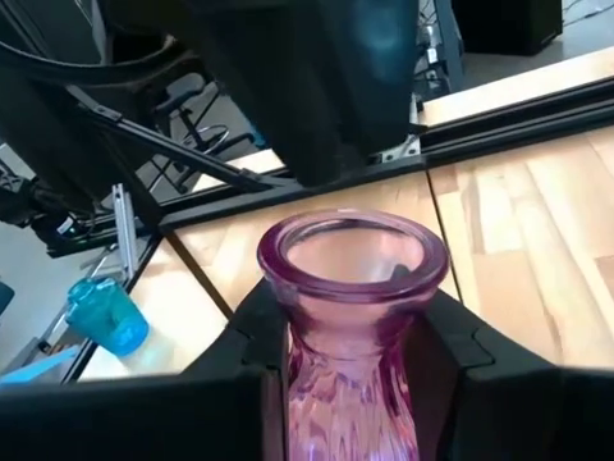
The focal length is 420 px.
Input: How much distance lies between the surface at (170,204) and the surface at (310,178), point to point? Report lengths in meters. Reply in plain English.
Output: Between the surface at (170,204) and the surface at (310,178), the distance is 0.647 m.
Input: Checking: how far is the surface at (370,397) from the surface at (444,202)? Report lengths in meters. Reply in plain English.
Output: From the surface at (370,397) to the surface at (444,202) it is 0.429 m.
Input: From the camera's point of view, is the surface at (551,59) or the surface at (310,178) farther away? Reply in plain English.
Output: As for the surface at (310,178) and the surface at (551,59), the farther away is the surface at (551,59).
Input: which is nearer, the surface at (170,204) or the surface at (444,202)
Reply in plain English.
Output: For the surface at (170,204) versus the surface at (444,202), closer to the camera is the surface at (444,202).
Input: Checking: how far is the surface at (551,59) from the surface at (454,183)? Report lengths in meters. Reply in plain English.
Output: A string stretched from the surface at (551,59) to the surface at (454,183) would measure 2.143 m.
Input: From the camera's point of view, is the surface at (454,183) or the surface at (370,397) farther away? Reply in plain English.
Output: Between the surface at (370,397) and the surface at (454,183), the more distant from the lens is the surface at (454,183).
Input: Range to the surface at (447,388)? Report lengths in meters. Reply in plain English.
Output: The z-distance from the camera to the surface at (447,388) is 0.067 m.
